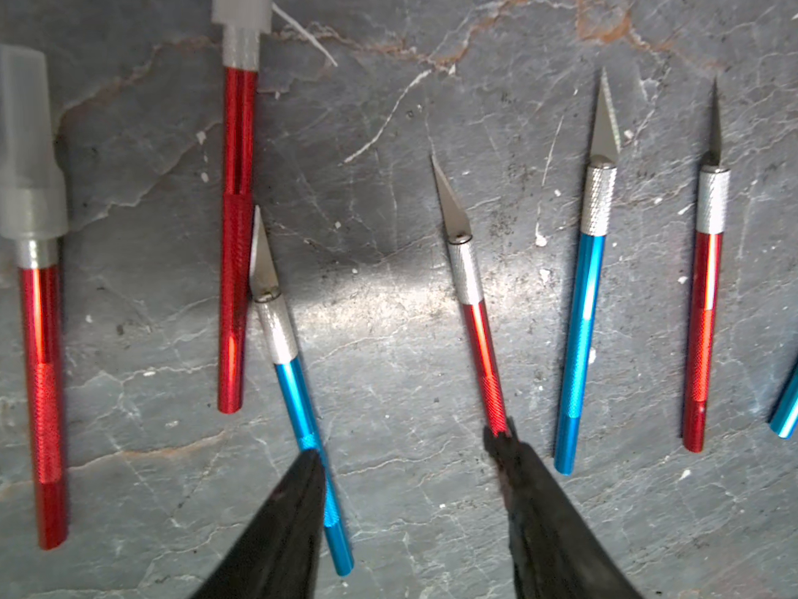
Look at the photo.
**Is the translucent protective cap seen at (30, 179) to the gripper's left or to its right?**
Left, judging by the image.

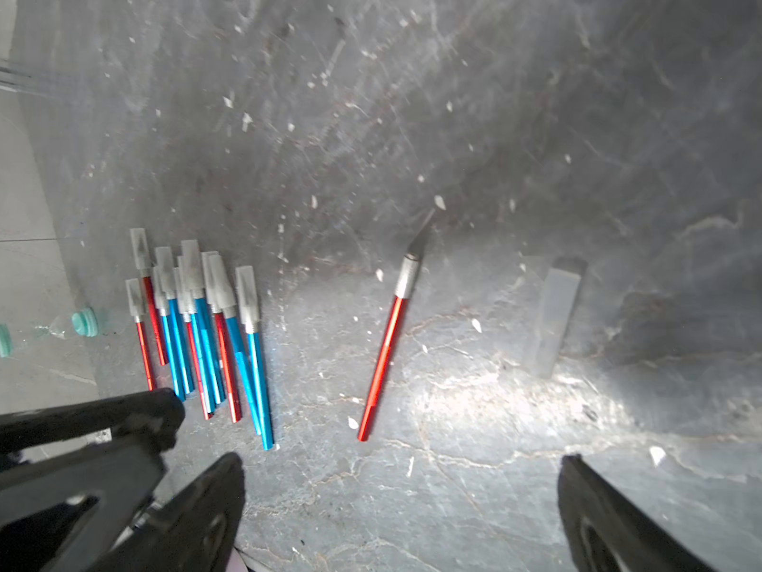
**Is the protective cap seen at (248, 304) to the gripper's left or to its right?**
Left, judging by the image.

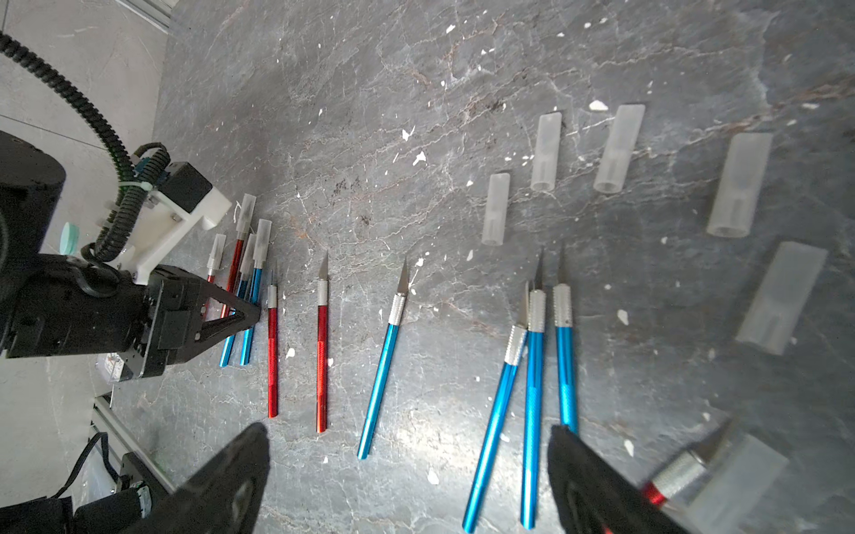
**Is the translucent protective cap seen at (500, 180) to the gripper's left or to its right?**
Right, judging by the image.

